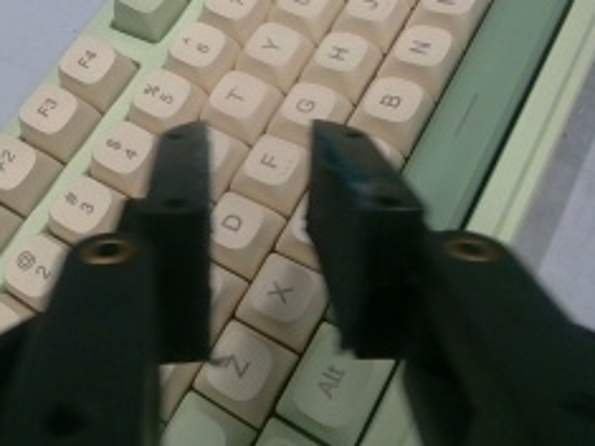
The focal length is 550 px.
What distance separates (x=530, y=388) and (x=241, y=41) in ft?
0.42

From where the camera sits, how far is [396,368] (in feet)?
0.41

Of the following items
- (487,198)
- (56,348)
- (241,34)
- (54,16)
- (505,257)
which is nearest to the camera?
(56,348)

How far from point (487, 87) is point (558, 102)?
0.02 meters

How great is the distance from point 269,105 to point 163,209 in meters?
0.08

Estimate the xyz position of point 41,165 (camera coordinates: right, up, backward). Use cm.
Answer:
(-7.0, 1.6, -14.2)

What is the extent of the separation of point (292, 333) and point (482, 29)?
0.317 ft

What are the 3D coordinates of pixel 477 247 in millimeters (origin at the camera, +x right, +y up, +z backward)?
(25, -3, -82)

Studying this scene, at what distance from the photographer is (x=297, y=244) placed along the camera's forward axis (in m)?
0.13

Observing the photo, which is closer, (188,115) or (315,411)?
(315,411)

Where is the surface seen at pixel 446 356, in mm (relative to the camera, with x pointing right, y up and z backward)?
(19, -17, -74)

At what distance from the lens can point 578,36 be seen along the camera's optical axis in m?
0.15

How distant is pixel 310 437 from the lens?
4.59 inches

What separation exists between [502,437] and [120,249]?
5.2 centimetres

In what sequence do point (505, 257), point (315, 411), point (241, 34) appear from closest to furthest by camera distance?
point (505, 257)
point (315, 411)
point (241, 34)

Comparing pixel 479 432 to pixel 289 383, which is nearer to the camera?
pixel 479 432

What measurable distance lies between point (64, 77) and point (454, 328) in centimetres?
13.0

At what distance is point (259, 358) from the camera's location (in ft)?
0.39

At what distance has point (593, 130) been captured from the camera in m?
0.17

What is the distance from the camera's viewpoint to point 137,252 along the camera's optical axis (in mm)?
76

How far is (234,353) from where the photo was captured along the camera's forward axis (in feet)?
0.39

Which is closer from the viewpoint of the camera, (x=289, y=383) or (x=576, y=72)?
(x=289, y=383)

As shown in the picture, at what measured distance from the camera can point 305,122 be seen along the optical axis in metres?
0.14
